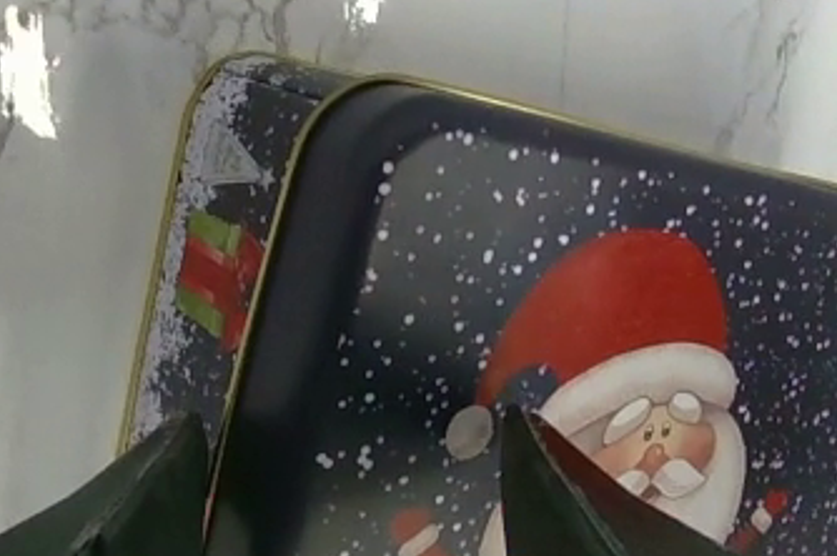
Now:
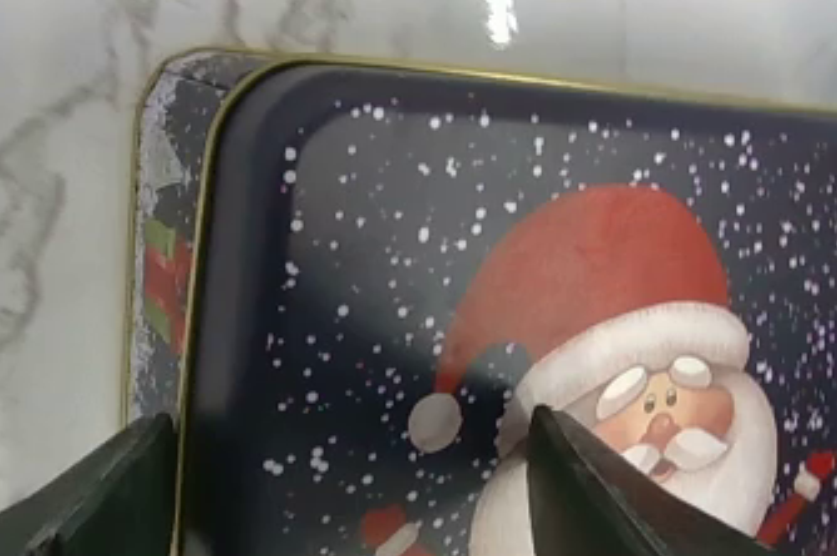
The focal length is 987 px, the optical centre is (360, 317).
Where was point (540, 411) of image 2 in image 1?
moved
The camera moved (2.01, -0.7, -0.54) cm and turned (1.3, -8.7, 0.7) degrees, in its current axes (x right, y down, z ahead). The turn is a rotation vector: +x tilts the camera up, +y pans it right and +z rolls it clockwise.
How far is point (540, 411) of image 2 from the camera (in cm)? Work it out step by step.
In image 1: it moved, so can't triangulate
Estimated depth ≈ 14.7 cm
